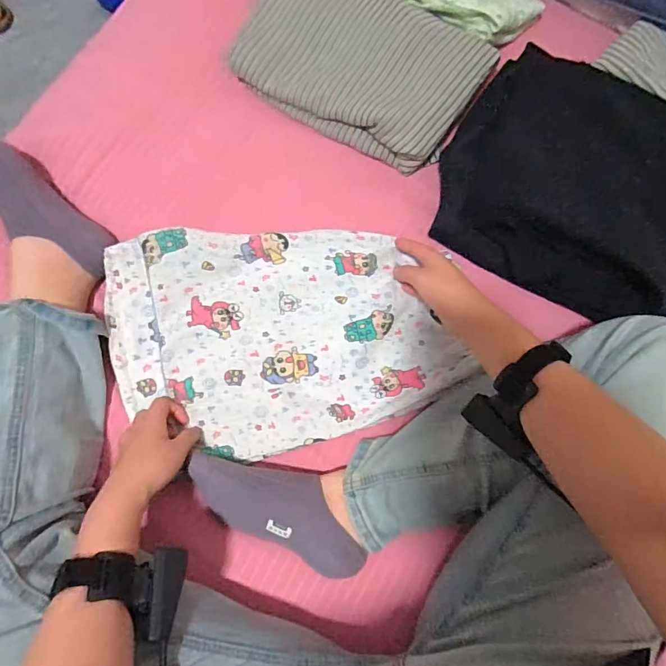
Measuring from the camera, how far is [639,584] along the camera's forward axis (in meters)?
0.291

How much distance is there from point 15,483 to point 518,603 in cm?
47.0

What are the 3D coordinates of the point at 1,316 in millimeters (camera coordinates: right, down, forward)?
(-351, -18, 476)

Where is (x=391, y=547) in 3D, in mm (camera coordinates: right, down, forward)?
(68, 250, 524)

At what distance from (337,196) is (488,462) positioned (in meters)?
0.371

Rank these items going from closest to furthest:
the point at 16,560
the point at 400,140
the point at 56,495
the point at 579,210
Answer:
the point at 16,560 → the point at 56,495 → the point at 579,210 → the point at 400,140

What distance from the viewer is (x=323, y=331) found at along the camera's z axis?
54.6 cm

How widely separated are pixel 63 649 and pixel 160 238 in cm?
40.5

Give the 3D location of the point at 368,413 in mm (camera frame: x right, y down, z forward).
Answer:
(42, 95, 529)

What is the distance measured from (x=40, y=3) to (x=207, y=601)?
141.2 centimetres

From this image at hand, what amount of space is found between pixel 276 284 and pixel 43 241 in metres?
0.264

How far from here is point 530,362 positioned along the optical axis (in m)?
0.395

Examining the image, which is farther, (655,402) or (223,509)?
(223,509)

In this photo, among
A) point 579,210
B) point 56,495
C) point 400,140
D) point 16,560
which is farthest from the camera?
point 400,140

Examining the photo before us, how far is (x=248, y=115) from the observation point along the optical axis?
572 mm

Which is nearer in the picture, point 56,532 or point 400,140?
point 56,532

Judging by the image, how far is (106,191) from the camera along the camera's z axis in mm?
562

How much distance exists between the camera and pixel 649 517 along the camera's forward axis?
11.24 inches

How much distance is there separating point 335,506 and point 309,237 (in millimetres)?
314

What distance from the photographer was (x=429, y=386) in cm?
52.3

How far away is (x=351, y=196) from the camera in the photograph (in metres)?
0.592

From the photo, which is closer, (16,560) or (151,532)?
(16,560)

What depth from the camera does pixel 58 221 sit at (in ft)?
1.728
